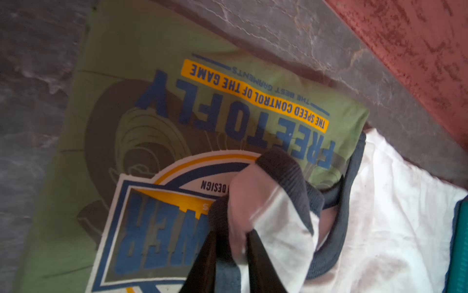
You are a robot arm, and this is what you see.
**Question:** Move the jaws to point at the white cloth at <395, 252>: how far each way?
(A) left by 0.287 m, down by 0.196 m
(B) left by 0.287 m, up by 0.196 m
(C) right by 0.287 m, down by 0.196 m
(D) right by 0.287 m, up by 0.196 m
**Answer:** C

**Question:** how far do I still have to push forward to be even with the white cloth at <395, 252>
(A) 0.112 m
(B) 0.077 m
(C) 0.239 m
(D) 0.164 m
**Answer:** A

